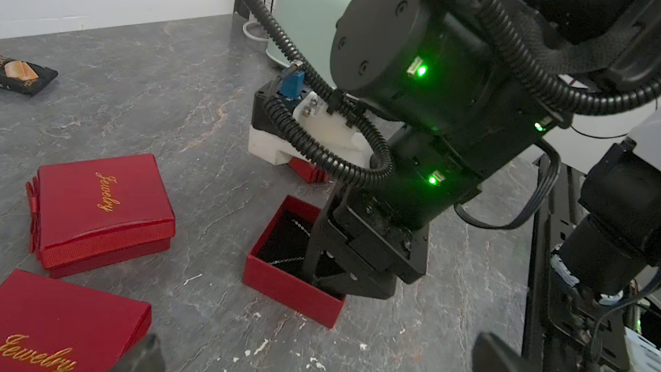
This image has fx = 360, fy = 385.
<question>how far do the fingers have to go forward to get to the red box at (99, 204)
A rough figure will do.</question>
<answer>16 cm</answer>
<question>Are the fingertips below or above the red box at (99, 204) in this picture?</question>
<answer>below</answer>
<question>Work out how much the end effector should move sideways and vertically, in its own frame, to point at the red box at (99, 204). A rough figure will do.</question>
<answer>left: 16 cm, down: 8 cm</answer>
